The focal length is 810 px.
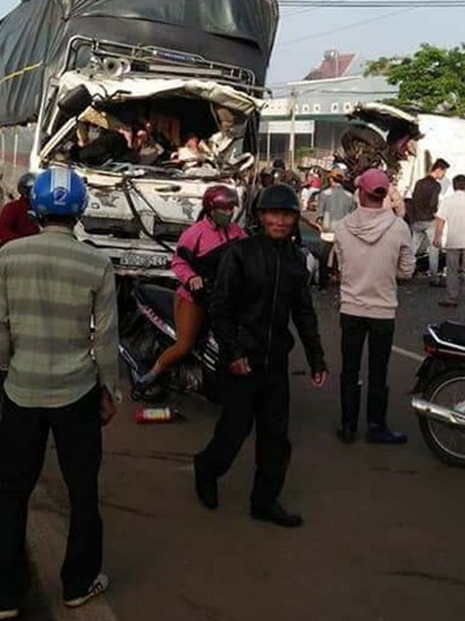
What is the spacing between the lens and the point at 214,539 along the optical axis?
4145 mm

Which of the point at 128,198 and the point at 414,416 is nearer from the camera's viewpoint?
the point at 414,416

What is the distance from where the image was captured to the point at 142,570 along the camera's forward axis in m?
3.83

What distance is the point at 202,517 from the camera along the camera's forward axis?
4.40m

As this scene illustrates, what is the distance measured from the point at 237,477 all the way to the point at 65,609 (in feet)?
5.44

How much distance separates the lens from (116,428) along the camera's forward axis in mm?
5788

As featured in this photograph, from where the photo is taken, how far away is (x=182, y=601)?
358cm

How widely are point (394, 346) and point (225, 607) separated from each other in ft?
16.8

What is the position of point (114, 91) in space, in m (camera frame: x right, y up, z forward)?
(-1.32, 2.45, 8.90)

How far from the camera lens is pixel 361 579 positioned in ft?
12.4

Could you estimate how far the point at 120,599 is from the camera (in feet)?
11.8

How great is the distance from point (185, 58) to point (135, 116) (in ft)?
4.68

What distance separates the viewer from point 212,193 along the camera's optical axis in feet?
18.1

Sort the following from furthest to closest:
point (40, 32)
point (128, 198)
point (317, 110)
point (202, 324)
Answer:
point (317, 110)
point (40, 32)
point (128, 198)
point (202, 324)

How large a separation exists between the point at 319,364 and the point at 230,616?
152 centimetres

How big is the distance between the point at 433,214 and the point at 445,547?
27.8ft

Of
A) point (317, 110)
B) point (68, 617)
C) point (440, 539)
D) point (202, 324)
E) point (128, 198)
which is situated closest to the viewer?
point (68, 617)

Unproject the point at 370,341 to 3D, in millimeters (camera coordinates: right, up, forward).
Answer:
(937, -206, 5460)

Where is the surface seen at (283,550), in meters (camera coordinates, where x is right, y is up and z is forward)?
(0.25, -1.17, 4.04)

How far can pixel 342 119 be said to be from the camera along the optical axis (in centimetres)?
3473

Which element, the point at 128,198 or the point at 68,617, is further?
the point at 128,198

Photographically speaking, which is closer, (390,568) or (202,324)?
(390,568)

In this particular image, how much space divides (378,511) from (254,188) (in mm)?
6446
